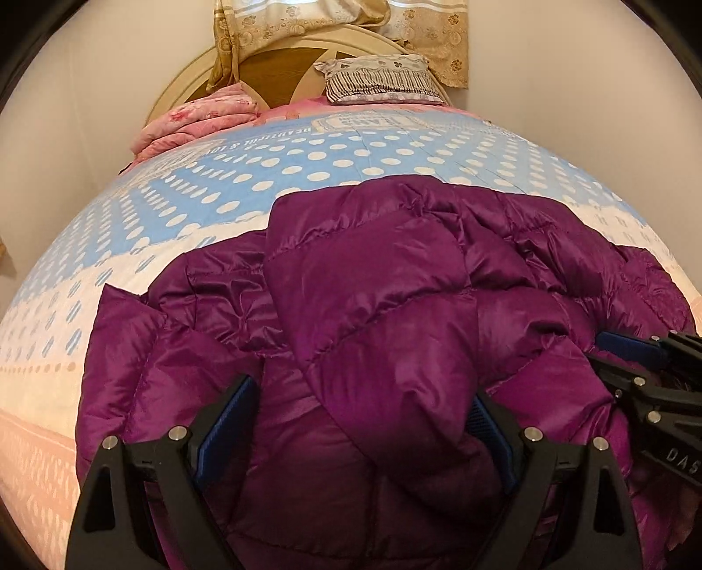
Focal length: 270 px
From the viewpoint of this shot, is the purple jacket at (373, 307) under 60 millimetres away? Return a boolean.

False

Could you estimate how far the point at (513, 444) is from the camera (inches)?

2.4 inches.

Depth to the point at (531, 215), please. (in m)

0.161 metres.

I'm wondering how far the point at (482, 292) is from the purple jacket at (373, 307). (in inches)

2.7 inches.

